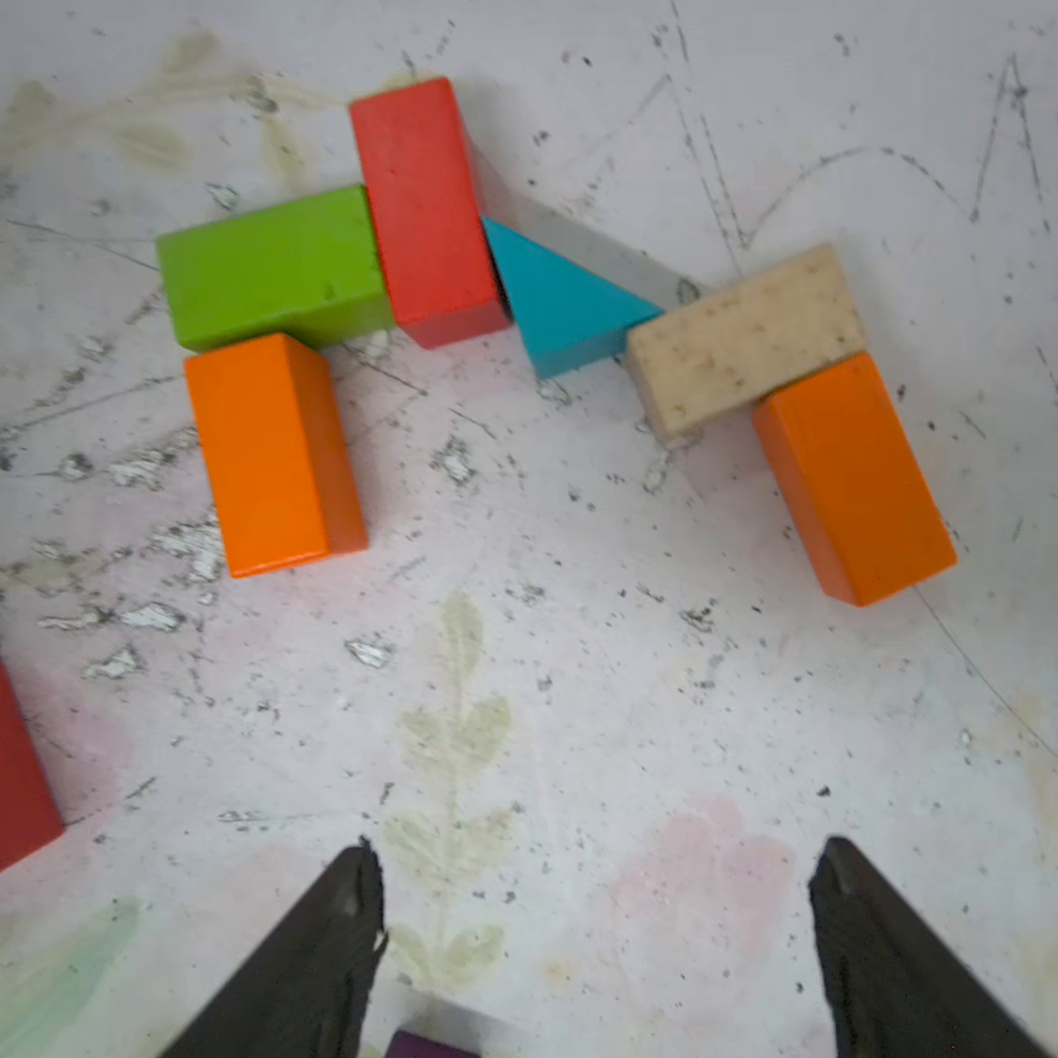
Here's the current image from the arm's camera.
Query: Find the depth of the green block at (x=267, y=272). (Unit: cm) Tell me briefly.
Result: The depth of the green block at (x=267, y=272) is 18.0 cm.
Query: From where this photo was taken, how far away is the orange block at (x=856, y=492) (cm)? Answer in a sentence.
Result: The camera is separated from the orange block at (x=856, y=492) by 17.5 cm.
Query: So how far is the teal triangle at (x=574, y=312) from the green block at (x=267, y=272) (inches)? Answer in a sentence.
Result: The 3D distance between the teal triangle at (x=574, y=312) and the green block at (x=267, y=272) comes to 3.4 in.
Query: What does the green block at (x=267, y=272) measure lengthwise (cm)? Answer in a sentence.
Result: From one end to the other, the green block at (x=267, y=272) is roughly 6.0 cm.
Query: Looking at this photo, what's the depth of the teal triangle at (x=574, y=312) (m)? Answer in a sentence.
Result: The teal triangle at (x=574, y=312) is at a depth of 0.177 m.
